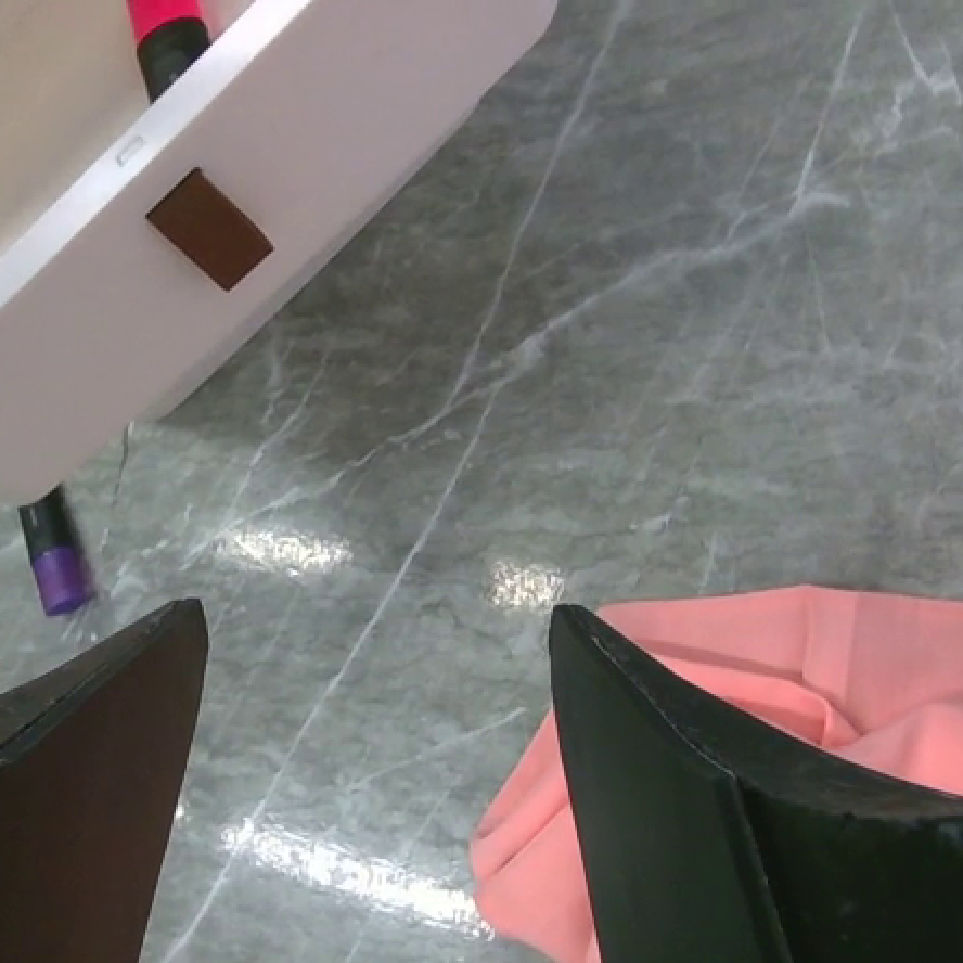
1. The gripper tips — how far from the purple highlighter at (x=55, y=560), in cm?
37.8 cm
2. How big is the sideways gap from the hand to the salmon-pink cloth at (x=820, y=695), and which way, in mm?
Right 165 mm
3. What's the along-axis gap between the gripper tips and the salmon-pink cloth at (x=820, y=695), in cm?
7.5 cm
